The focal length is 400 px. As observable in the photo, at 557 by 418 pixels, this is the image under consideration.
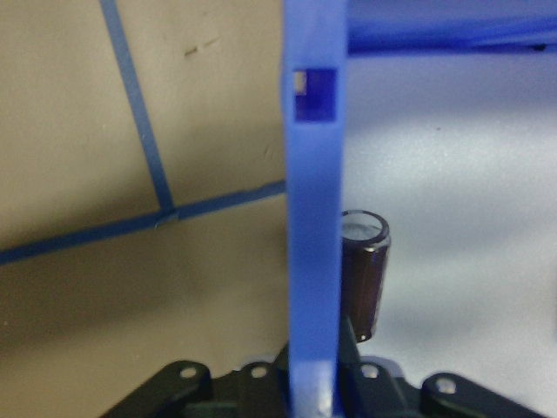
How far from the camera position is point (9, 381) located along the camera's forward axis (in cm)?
30.2

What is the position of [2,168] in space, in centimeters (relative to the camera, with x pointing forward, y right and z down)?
(26.9, -18.8, -2.7)

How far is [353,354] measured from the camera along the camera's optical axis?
4.98 inches

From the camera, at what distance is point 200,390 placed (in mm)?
105

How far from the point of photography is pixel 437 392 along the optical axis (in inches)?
3.99

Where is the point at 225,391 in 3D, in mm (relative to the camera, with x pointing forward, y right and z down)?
(112, -16, 51)

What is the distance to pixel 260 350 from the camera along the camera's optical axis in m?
0.314

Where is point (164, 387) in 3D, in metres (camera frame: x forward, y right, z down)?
(0.105, -0.031, 0.046)

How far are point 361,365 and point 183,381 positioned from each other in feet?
0.164

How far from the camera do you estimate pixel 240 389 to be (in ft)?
0.346

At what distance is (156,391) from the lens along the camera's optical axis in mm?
103

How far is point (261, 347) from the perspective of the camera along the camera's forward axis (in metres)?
0.314

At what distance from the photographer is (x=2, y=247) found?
28.1 cm
